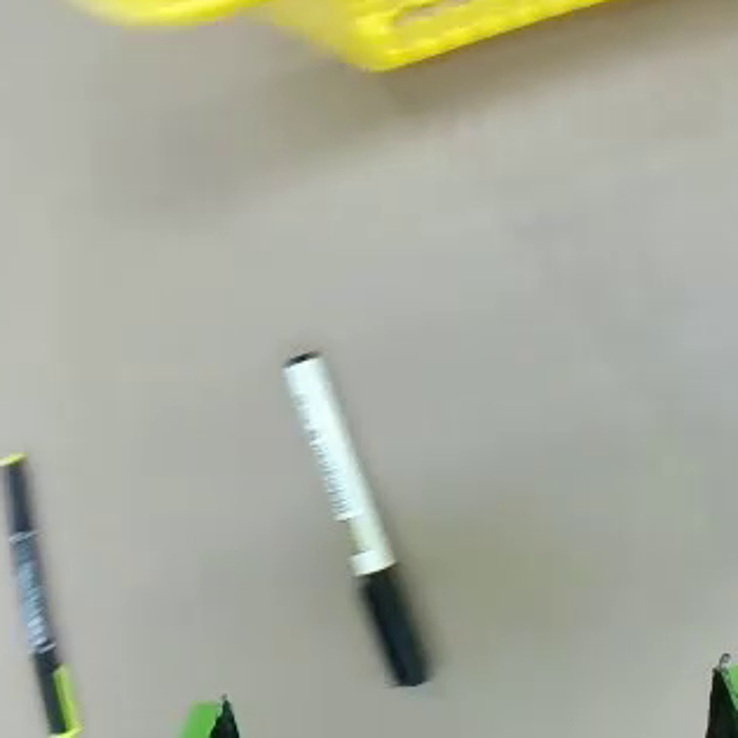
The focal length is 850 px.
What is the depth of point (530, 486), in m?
0.324
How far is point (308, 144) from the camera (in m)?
0.312
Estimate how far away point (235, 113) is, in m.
0.313
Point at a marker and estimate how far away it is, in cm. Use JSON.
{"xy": [315, 401], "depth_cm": 32.2}
